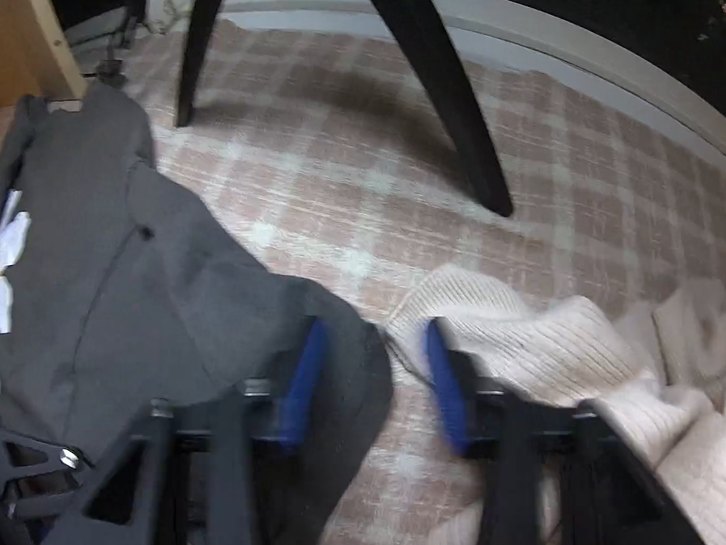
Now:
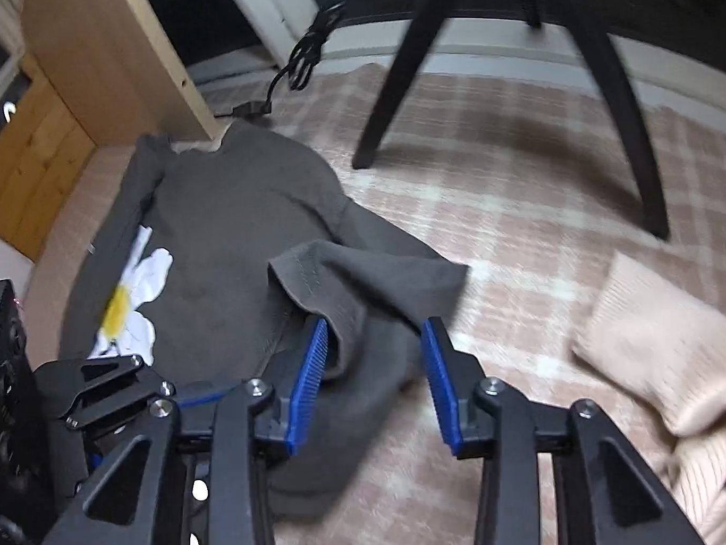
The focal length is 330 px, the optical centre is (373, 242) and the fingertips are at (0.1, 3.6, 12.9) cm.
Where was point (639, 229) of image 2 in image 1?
[468, 199]
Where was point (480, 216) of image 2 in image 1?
[275, 176]
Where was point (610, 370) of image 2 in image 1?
[421, 365]
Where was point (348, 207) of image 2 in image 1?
[135, 169]
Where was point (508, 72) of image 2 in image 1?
[359, 28]
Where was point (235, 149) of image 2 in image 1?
[89, 108]
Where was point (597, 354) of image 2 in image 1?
[403, 345]
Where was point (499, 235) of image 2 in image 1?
[291, 197]
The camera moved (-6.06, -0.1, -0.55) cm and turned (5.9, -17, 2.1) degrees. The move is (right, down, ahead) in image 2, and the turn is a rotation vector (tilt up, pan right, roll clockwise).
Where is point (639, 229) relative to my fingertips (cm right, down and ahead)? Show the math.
Match in image 1: (468, 199)
Lens distortion: too large to triangulate
Depth ≈ 13.8 cm
Right of the camera ≈ 14.7 cm
Down from the camera ≈ -0.7 cm
Offset = (right, down, depth) - fingertips = (14.7, -0.7, 13.8) - (0.1, 3.6, 12.9) = (14.6, -4.3, 0.9) cm
Would closing now pinch that exact spot? no
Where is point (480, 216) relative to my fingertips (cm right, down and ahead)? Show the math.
Match in image 1: (275, 176)
Lens distortion: too large to triangulate
Depth ≈ 17.6 cm
Right of the camera ≈ 6.0 cm
Down from the camera ≈ -1.4 cm
Offset = (right, down, depth) - fingertips = (6.0, -1.4, 17.6) - (0.1, 3.6, 12.9) = (5.9, -5.0, 4.7) cm
Would closing now pinch that exact spot? no
